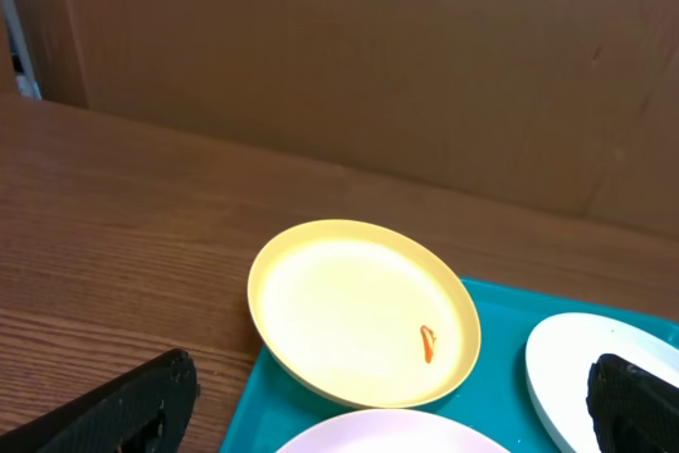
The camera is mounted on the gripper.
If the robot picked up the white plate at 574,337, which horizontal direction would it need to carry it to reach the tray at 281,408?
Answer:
Left
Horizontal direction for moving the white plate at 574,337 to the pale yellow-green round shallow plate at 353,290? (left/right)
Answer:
Left
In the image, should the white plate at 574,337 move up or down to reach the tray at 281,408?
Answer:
Down
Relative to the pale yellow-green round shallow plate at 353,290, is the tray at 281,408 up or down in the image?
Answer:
Down
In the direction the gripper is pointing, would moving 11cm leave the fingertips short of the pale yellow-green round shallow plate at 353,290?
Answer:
Yes
